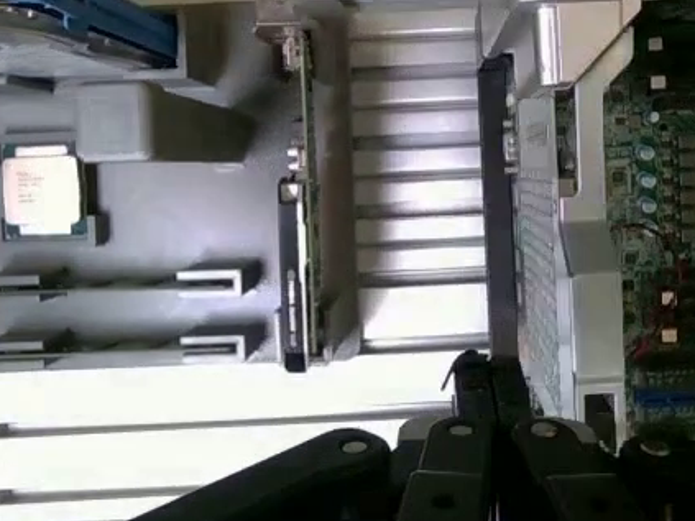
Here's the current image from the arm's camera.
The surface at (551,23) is 162 mm above the table.
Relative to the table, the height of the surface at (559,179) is 151 mm.
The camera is 375 mm above the table.
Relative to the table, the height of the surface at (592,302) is 168 mm.
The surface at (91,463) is 0 mm above the table.
